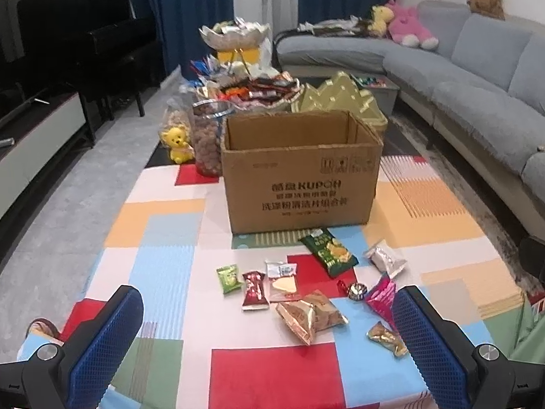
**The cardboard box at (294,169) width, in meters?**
~0.230 m

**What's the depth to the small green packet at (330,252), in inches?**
~17.7 in

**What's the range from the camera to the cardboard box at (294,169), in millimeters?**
~428 mm

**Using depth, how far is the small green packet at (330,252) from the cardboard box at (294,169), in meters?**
~0.136 m

